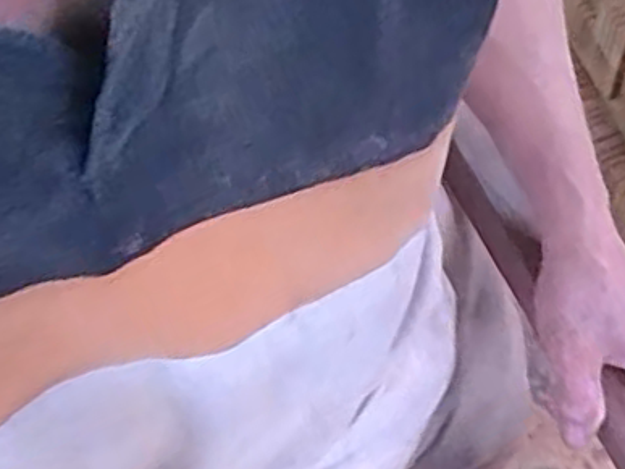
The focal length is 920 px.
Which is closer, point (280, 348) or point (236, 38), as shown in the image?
point (236, 38)

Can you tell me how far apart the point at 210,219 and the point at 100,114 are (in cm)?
6.5

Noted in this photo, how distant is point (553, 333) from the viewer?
511mm

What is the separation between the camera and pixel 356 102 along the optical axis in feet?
0.961

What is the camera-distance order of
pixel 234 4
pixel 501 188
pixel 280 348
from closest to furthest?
1. pixel 234 4
2. pixel 280 348
3. pixel 501 188

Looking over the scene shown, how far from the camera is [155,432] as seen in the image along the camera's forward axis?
35.8 cm

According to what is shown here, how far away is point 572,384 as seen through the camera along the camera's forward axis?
509 millimetres

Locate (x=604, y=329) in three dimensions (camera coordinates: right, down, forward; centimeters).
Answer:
(16.2, 5.2, 50.1)

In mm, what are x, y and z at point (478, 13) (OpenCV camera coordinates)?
(55, -72, 300)

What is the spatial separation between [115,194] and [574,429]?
36.1 cm

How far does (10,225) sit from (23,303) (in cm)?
3.0

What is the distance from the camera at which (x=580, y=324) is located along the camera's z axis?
1.643ft

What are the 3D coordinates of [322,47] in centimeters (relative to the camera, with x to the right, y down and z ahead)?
(0.3, -5.5, 27.3)

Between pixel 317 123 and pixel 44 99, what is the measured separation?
0.089m

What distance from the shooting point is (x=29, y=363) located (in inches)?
10.97

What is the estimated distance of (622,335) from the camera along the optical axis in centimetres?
50.1

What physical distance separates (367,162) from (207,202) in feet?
0.201

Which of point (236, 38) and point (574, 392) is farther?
point (574, 392)

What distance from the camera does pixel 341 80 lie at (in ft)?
0.931

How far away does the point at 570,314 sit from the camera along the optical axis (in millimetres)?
503

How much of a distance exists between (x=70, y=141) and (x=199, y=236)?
5.9 centimetres

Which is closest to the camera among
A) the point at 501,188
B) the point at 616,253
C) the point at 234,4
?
the point at 234,4

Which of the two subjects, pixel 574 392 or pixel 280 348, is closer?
pixel 280 348
